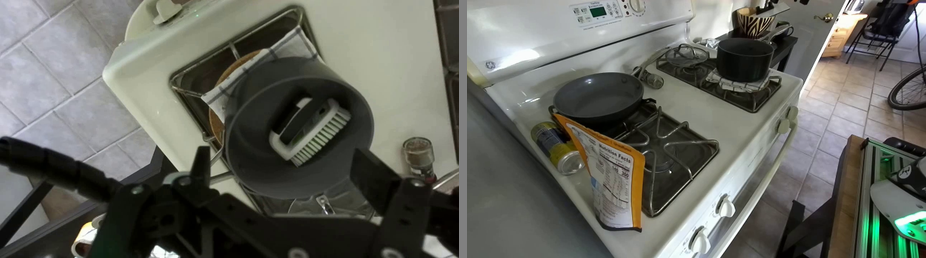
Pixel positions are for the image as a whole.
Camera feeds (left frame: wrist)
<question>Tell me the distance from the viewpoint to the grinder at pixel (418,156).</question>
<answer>45.7 cm</answer>
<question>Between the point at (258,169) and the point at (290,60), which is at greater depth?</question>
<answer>the point at (258,169)</answer>
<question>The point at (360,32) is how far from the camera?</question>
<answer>38.2 cm</answer>
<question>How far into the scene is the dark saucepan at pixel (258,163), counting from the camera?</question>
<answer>37.6 cm</answer>
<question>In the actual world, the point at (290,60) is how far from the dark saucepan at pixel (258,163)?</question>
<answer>14.8 cm</answer>
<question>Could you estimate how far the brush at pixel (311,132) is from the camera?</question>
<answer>34.1 cm</answer>
